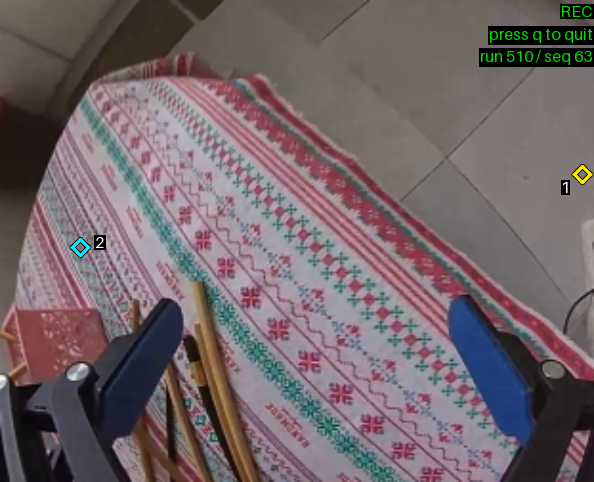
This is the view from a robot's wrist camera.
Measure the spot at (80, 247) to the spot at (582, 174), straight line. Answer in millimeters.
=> 641mm
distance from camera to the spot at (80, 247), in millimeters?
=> 321mm
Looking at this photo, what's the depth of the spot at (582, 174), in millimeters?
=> 323mm
